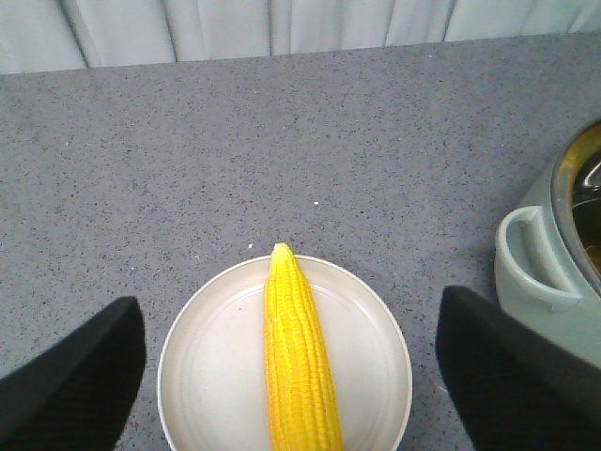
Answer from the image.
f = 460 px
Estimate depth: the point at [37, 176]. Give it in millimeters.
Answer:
That's 521 mm.
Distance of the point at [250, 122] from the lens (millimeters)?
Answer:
563 mm, roughly.
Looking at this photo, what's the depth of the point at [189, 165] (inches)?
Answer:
Maybe 20.6 in.
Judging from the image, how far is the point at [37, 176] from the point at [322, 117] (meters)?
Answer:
The distance is about 0.330 m.
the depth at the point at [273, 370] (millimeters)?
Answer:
That's 343 mm.
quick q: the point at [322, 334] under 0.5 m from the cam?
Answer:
Yes
